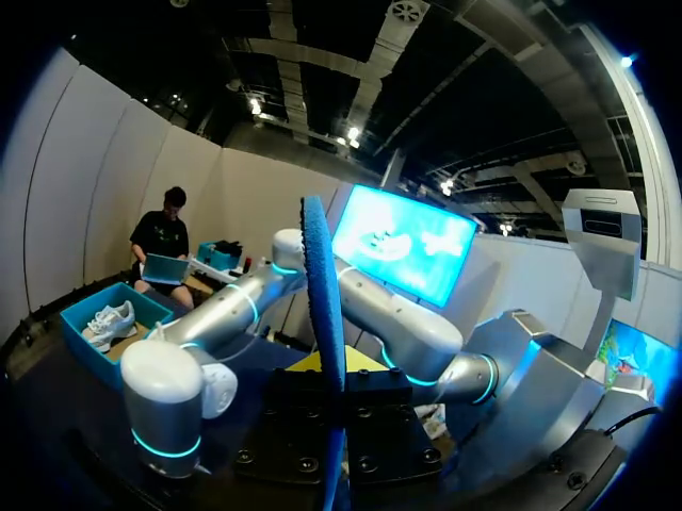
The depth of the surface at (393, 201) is 5.4ft.
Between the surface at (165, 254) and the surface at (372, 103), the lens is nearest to the surface at (165, 254).
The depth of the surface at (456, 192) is 18.6ft.
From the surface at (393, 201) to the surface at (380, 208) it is 0.4ft.
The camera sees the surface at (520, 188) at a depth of 13.7ft.
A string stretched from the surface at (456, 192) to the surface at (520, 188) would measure 6.4ft.
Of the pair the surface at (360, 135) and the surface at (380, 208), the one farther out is the surface at (360, 135).
